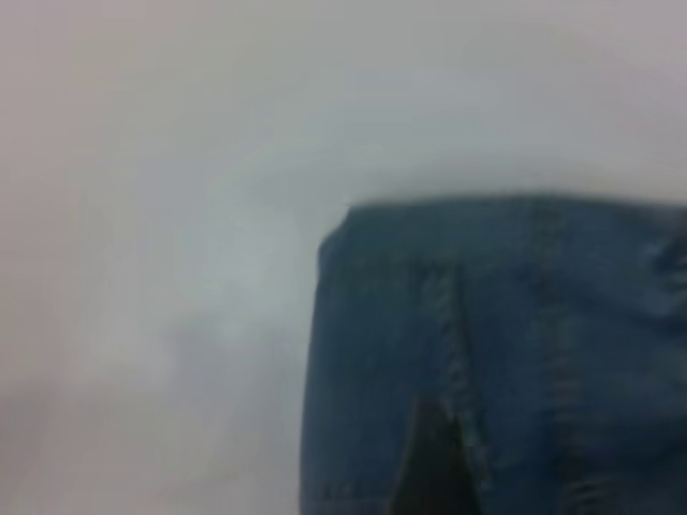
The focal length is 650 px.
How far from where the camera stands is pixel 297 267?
1.375 feet

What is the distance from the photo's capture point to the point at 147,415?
1.383 feet

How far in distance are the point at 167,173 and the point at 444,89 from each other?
20.6 cm

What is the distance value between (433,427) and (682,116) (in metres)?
0.342

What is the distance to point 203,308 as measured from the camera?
0.434 metres

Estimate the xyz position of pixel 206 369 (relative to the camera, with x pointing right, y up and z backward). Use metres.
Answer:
(-0.084, -0.068, -0.417)

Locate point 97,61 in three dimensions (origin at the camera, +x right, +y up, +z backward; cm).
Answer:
(-19.1, 16.1, -52.3)

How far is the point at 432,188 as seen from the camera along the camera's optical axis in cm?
41.1

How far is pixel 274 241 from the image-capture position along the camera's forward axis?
432 mm

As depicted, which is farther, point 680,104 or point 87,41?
point 87,41

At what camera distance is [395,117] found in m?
0.438

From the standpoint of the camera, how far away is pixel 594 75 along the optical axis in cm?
40.3

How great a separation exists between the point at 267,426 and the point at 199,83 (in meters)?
0.261

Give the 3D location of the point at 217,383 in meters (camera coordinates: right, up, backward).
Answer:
(-0.076, -0.076, -0.412)

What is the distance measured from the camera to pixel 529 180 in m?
0.393

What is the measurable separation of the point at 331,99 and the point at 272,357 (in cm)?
18.5

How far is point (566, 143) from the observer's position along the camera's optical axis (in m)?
0.393

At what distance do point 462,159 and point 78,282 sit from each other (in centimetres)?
28.6

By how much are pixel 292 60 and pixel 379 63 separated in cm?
6.5
